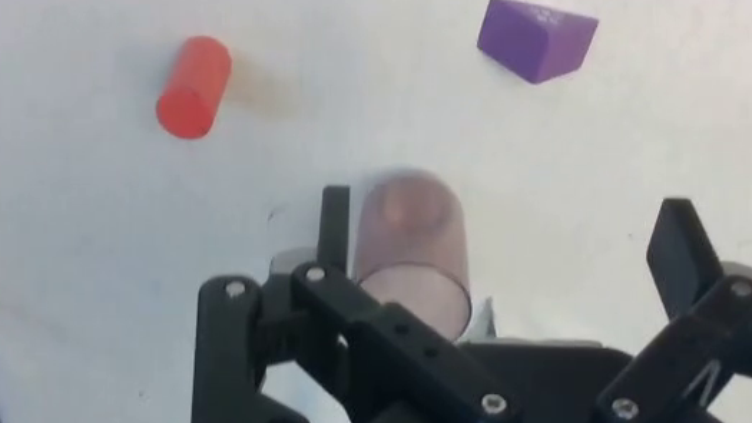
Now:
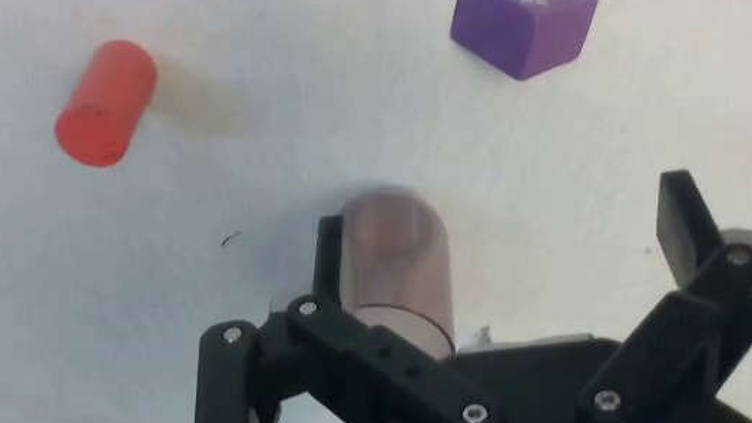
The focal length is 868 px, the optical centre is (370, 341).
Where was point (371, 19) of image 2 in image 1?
[414, 28]
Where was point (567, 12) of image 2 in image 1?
[574, 31]
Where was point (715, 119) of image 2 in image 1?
[690, 125]
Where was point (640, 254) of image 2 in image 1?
[624, 238]
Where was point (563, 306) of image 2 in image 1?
[557, 281]
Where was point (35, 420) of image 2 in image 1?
[84, 370]
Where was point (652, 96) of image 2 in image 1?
[639, 103]
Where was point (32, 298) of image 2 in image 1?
[97, 257]
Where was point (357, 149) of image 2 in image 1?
[392, 137]
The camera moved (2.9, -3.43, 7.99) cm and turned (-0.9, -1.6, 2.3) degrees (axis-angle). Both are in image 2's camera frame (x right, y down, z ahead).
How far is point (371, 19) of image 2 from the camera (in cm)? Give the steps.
Same point in image 1: (414, 28)
Lens distortion: small
Without the rotation = (414, 28) rotated by (0.9, 1.6, -2.3) degrees = (426, 10)
Parallax in x = 426 - 371 = 55 px
Pixels from centre = 426 - 370 = 56 px
Depth = (focal length * move right - pixels from centre * move ahead) / parallax = (868 * 2.9 - 56 * 7.99) / 55 = (2517.2 - 447.44) / 55 = 2069.76 / 55 = 37.6 cm
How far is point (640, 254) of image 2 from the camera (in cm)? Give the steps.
Same point in image 1: (624, 238)
Lens distortion: small
Without the rotation = (624, 238) rotated by (0.9, 1.6, -2.3) degrees = (646, 212)
Parallax in y = 212 - 254 = -42 px
Pixels from centre = 212 - 341 = -129 px
Depth = (focal length * move down - pixels from centre * move ahead) / parallax = (868 * (-3.43) - (-129) * 7.99) / (-42) = (-2977.24 - (-1030.71)) / (-42) = -1946.53 / (-42) = 46.3 cm
